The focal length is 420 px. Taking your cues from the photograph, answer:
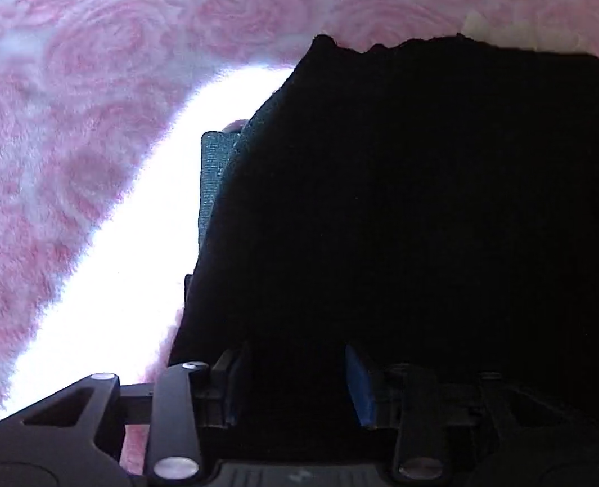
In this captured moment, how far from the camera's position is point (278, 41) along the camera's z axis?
0.918ft

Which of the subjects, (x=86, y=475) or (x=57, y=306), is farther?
(x=57, y=306)

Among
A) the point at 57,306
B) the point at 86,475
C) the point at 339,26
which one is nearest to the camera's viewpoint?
the point at 86,475

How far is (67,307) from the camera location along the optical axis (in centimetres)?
19.1

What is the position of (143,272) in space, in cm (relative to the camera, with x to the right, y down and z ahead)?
(-7.9, 1.4, 20.2)

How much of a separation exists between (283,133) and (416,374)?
147 millimetres

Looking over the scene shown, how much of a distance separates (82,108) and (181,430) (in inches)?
10.18

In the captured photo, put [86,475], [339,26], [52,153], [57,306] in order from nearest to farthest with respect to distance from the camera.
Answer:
[86,475]
[57,306]
[52,153]
[339,26]

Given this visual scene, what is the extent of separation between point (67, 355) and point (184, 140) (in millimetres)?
140

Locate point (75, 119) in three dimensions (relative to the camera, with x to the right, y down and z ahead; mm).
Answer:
(-154, -86, 249)

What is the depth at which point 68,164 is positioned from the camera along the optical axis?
0.231 meters

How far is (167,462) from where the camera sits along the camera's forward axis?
0.197ft

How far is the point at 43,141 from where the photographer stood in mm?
241

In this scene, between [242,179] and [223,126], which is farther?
[223,126]

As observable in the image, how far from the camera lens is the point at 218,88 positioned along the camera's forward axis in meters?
0.260

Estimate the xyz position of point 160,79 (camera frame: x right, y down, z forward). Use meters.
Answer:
(-0.096, -0.114, 0.263)

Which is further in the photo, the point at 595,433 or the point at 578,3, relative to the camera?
the point at 578,3

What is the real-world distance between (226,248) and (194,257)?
3.2cm

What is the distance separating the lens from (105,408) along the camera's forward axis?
0.245ft

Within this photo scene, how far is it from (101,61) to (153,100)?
2.91 inches

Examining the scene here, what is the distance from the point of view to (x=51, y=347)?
0.591ft

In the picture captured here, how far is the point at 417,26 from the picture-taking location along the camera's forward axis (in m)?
0.290

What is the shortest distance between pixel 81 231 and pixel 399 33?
261 millimetres
